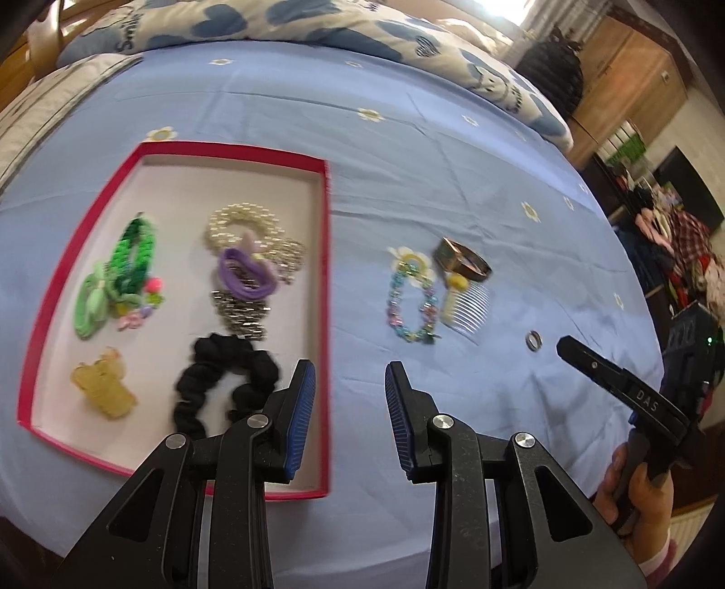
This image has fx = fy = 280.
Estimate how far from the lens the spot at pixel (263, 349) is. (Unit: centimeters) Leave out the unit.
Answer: 17.7
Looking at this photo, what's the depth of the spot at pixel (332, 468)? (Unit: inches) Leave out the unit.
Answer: 5.9
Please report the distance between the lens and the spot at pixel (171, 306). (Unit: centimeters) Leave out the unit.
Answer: 16.9
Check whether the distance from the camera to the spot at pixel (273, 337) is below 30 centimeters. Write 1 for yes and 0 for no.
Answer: 1
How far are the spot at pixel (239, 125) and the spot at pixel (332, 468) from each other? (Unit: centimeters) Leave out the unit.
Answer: 37.6
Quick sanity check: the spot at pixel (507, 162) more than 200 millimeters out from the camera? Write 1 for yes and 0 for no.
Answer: 1
